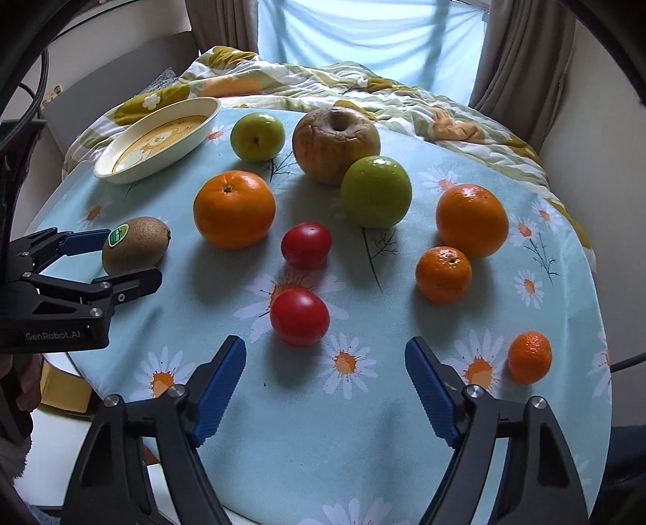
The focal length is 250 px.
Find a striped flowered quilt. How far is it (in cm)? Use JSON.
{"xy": [363, 93], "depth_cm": 80.8}
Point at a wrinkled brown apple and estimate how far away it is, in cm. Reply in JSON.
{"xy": [335, 139], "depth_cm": 16.1}
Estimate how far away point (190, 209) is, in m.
0.196
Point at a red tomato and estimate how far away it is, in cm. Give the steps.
Location: (300, 317)
Opposite edges: (269, 309), (329, 324)
Span in pixels = √((329 - 269)² + (324 - 309)²) = 62 px
Real span ≈ 3.3 cm
Distance from the camera = focal length × real span / span in pixels = 250 × 3.3 / 62 = 13.3 cm
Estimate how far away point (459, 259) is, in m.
0.136
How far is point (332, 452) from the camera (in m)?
0.109
